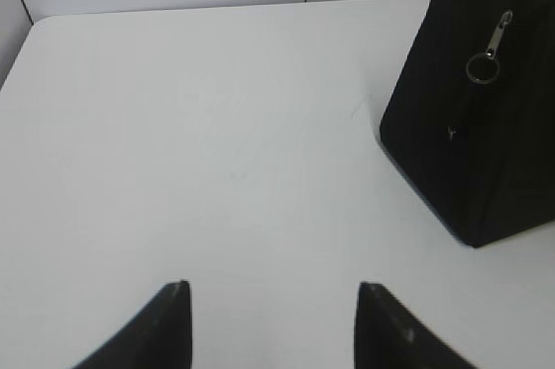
how far is the zipper near (490, 54) off the gripper centerline, left or right (m)? No need to be exact. Count right as positive.

+0.15

Tell me whether the jaws would still fall short of the zipper near (490, 54) once pushed 0.1 m along their axis.

Yes.

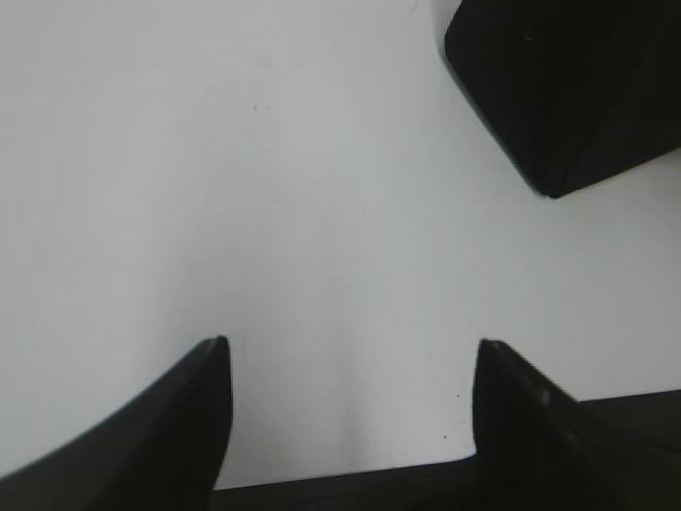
how far is the bag near (570, 91) off the gripper centerline, left or right (m)? No need to be exact. Positive means right.

+0.14

Tell me whether the jaws would still fall short of the bag near (570, 91) once pushed 0.1 m along their axis.

Yes.

